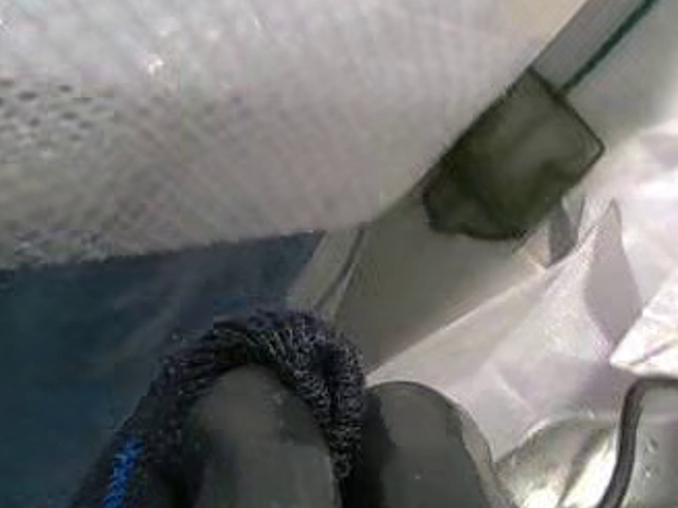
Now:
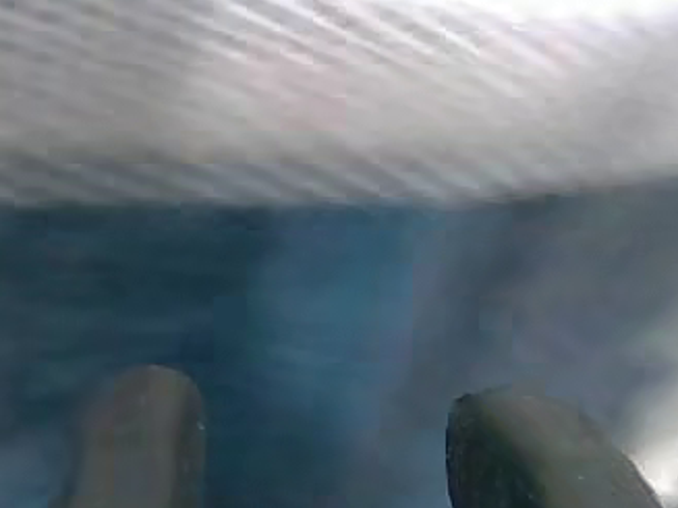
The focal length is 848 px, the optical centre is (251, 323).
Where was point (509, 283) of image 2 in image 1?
[76, 361]
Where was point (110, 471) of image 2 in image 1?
on the gripper
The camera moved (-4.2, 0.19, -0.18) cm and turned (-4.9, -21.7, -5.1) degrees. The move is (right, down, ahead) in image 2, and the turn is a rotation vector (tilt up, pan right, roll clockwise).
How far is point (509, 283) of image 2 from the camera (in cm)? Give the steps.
Match in image 1: (76, 361)
Lens distortion: small
Without the rotation = (76, 361) rotated by (4.9, 21.7, 5.1) degrees = (401, 286)
Disparity in x = 401 - 509 = -108 px
Pixels from centre = 401 - 251 = 150 px
Depth = (focal length × move right - pixels from centre × move ahead) / disparity = (848 × (-4.2) - 150 × (-0.18)) / (-108) = (-3561.6 - (-27)) / (-108) = -3534.6 / (-108) = 32.7 cm
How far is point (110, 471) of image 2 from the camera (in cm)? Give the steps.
Match in image 1: it moves with the camera, so can't triangulate
Estimated depth ≈ 7.3 cm
